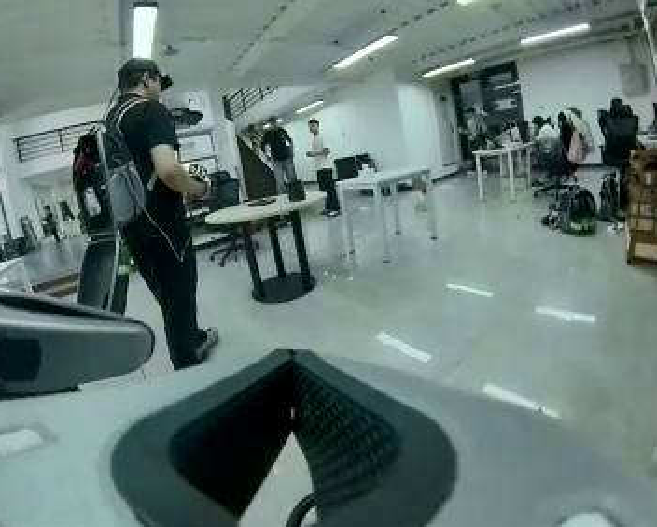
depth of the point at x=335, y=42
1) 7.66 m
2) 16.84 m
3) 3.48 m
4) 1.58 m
3

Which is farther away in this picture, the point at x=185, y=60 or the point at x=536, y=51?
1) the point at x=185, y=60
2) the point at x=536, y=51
2

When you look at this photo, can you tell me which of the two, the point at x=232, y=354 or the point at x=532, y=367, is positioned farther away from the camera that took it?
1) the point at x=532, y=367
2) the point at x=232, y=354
2

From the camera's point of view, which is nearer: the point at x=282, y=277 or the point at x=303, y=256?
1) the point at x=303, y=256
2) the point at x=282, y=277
1

